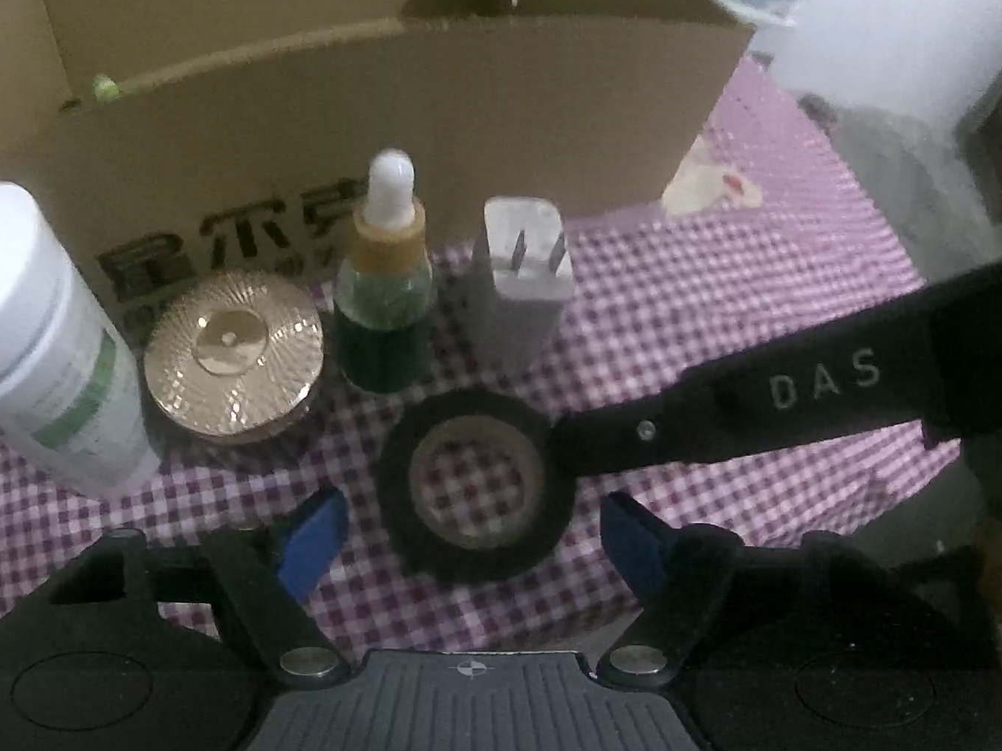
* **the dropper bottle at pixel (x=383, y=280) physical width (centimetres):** 2.6
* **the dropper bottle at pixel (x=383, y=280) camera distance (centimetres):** 14.4
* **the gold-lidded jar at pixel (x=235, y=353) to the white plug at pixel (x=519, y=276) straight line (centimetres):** 9.0
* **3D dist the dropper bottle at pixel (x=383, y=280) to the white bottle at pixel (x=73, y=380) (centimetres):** 8.6
